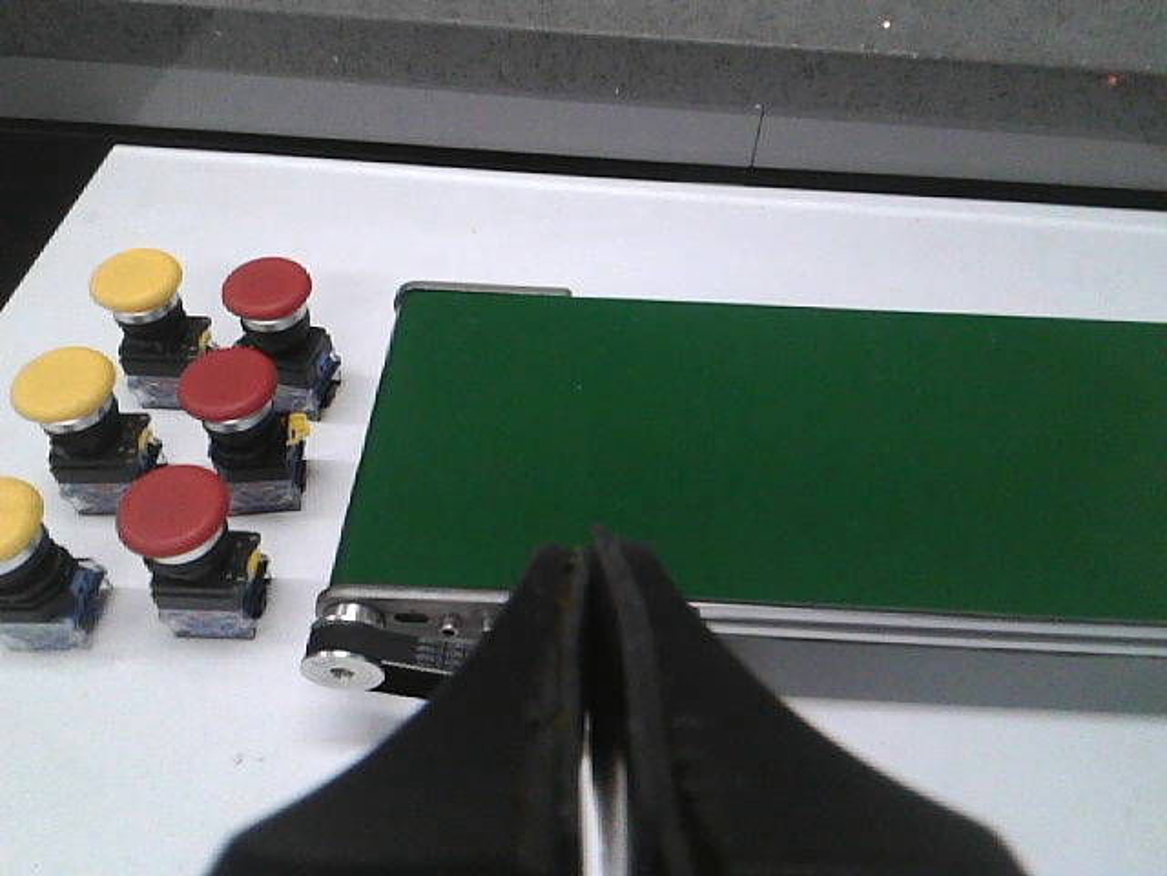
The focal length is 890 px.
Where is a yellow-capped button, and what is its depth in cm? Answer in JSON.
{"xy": [22, 506], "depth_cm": 31.7}
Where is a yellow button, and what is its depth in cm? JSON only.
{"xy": [66, 382], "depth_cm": 35.4}
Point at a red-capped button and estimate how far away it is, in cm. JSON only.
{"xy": [175, 506], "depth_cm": 31.9}
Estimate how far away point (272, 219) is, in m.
0.539
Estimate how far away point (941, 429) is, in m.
0.363
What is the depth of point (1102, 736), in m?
0.351
